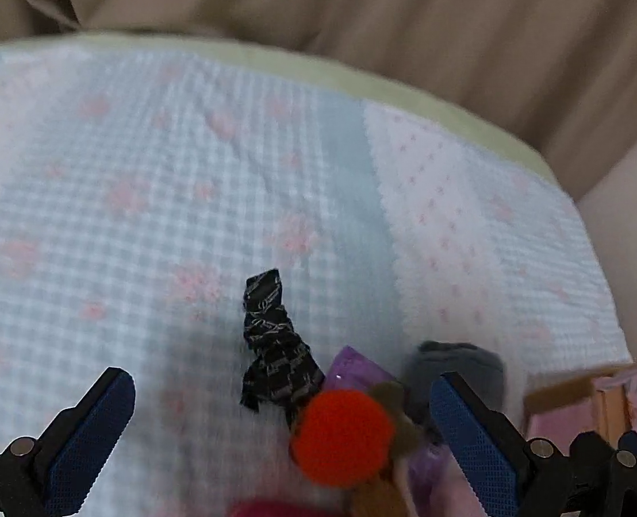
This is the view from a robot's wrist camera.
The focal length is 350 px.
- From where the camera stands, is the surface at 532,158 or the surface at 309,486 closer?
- the surface at 309,486
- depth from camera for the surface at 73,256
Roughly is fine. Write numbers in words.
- twenty-six centimetres
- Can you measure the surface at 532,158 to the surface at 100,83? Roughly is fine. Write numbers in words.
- eighty-three centimetres
